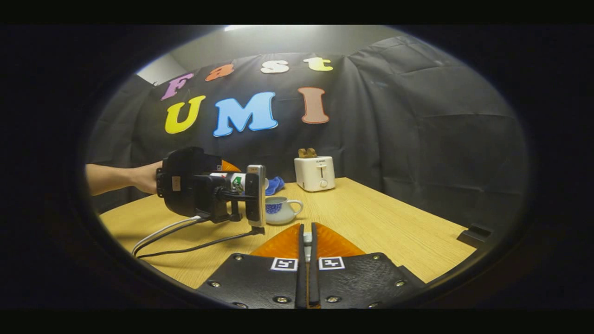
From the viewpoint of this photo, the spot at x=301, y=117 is 712 mm away.
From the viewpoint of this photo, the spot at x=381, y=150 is 662 mm away.
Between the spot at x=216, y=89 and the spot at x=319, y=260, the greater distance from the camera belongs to the spot at x=216, y=89.
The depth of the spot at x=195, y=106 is 627 mm.
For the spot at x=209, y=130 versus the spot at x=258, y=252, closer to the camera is the spot at x=258, y=252.
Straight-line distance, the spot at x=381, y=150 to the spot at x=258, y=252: 795 mm.
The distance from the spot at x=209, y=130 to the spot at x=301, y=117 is 579 mm.
